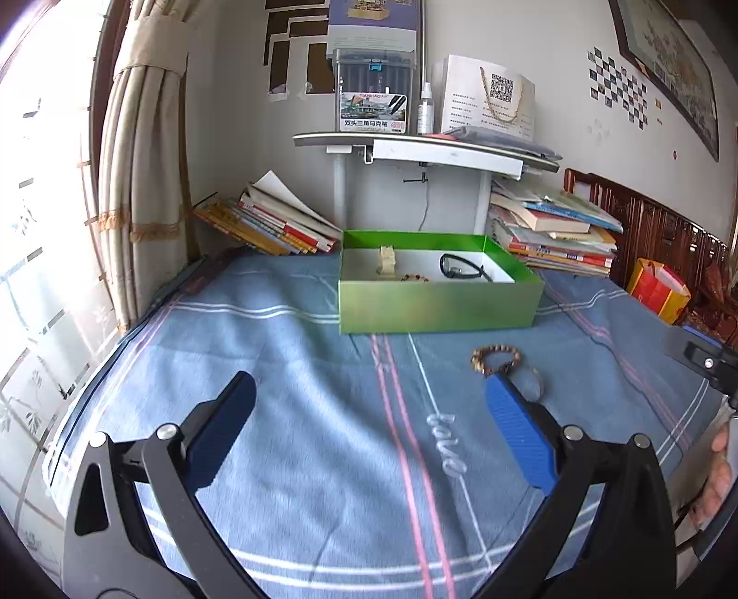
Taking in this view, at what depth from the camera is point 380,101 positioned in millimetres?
437

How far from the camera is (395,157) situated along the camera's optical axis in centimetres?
37.1

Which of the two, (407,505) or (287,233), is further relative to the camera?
(287,233)

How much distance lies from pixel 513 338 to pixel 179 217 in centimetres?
55.3

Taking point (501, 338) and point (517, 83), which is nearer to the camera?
point (501, 338)

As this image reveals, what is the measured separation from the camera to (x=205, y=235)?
530 mm

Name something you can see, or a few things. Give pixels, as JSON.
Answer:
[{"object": "bead bracelet", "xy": [496, 360]}]

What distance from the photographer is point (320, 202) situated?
2.187 ft

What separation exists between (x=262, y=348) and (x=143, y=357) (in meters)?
0.172

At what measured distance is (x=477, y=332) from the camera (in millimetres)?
358

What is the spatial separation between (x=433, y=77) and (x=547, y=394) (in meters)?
0.675

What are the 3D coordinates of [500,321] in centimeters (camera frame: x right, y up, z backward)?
(17.9, -3.9, -35.5)

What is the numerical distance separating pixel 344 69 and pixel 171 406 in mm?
579

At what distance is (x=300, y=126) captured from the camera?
1.884 feet

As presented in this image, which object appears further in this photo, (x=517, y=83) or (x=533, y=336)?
(x=517, y=83)

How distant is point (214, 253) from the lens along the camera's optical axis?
572mm

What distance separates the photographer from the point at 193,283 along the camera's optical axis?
1.473ft

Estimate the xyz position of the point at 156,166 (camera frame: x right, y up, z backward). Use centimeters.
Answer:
(-31.7, 18.9, -30.2)
